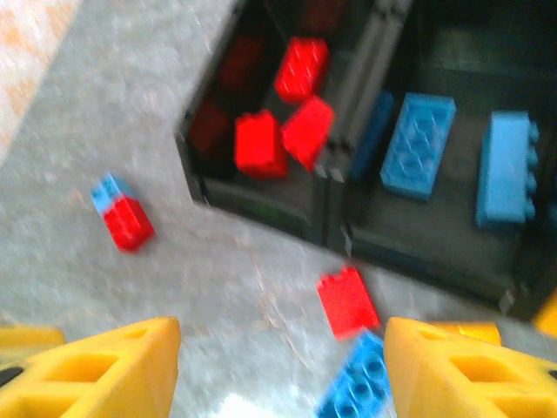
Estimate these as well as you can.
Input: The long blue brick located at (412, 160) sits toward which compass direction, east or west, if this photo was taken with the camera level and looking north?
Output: east
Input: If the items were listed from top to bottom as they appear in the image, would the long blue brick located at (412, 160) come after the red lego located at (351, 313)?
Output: no
